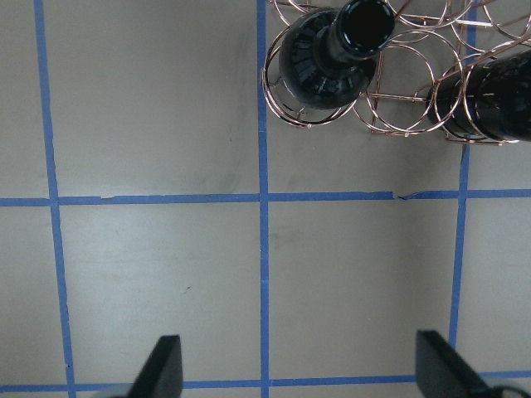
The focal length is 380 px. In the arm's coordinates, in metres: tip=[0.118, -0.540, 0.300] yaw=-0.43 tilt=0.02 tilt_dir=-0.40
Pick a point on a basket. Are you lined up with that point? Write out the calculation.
Basket: pixel (397, 107)
Where the gripper would land: (274, 224)
Offset right in the picture ≈ 0.143 m
Offset up in the picture ≈ 0.135 m
Picture right, in the arm's axes = (cos(yaw), sin(yaw)) = (cos(-0.43), sin(-0.43)) = (0.909, -0.417)
Picture up, in the arm's axes = (-sin(yaw), cos(yaw)) = (0.417, 0.909)
Move = offset right × picture right + offset up × picture up = 0.143 × (0.909, -0.417) + 0.135 × (0.417, 0.909) = (0.186, 0.063) m
Goal = tip + move = (0.118, -0.540) + (0.186, 0.063) = (0.304, -0.477) m
Distance to move = √(0.186² + 0.063²) = 0.196 m
Lined up (within 0.02 m)? 0.196 ≥ 0.02, so no
